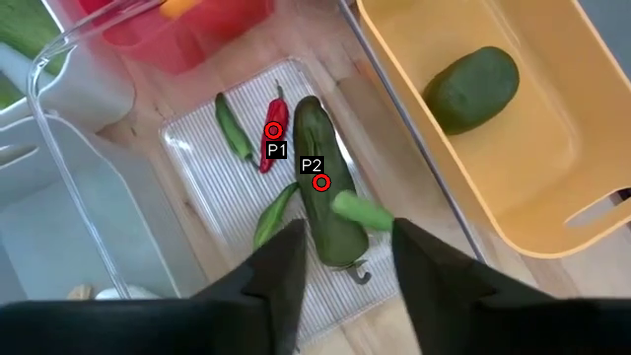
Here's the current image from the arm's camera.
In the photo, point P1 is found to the left of the gripper.
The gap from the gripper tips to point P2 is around 4.3 inches.
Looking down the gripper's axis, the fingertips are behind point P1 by 5.6 inches.
